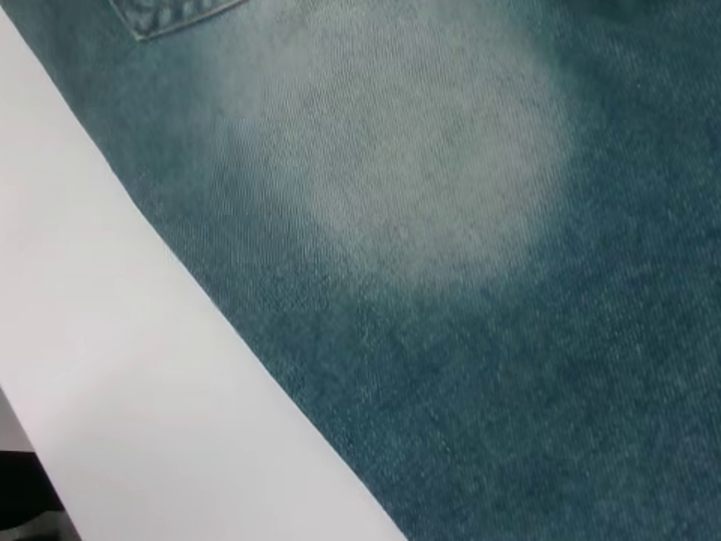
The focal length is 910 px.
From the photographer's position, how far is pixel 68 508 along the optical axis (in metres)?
0.297

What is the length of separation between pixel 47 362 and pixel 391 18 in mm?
165

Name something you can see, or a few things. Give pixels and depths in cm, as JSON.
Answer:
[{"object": "shorts", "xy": [505, 227], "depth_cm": 24.1}]

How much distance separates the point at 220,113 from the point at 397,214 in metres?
0.077

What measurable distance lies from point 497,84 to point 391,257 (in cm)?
5.6

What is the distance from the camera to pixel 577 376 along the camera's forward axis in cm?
22.3

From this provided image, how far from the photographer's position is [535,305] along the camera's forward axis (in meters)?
0.232

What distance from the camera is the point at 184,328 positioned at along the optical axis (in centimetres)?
28.9

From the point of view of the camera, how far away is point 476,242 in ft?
0.799

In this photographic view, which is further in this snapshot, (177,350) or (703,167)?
(177,350)

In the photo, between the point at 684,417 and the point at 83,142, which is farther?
the point at 83,142

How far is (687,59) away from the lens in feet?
0.740

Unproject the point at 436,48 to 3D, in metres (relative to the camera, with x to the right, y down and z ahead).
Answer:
(0.022, -0.063, 0.262)

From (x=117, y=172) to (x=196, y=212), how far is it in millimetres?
39

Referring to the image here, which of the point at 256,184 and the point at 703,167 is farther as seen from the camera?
the point at 256,184

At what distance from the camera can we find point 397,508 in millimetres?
240

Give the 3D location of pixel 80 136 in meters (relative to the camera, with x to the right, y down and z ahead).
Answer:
(-0.101, -0.048, 0.331)

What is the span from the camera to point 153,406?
0.947ft
